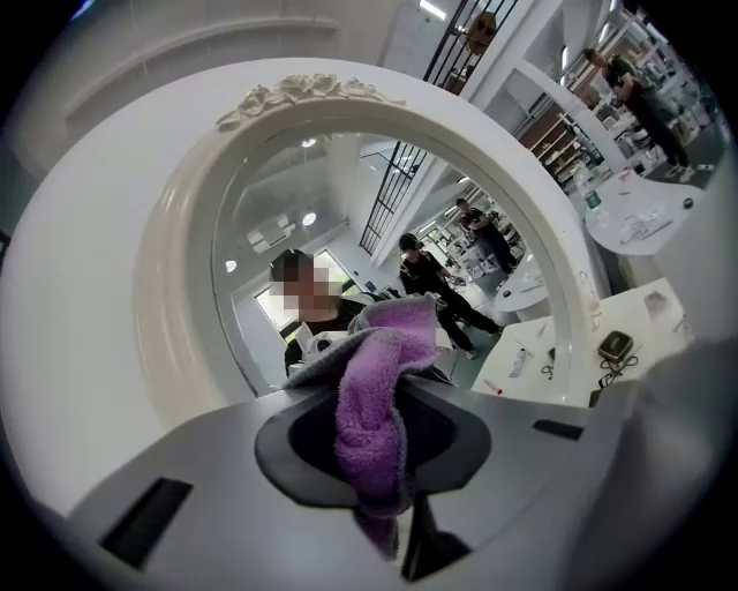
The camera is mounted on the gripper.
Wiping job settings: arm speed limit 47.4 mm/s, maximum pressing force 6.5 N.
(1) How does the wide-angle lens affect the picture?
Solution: Strong fisheye distortion with dark corners.
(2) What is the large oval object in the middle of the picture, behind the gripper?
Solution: It is a mirror in a cream-coloured frame.
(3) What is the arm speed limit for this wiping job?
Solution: The arm speed limit is 47.4 mm/s.
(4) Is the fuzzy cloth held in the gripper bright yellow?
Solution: No, the cloth is purple with a grey edge.
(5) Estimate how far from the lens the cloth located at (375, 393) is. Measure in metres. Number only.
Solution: 0.075
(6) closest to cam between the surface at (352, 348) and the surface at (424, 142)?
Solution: surface at (352, 348)
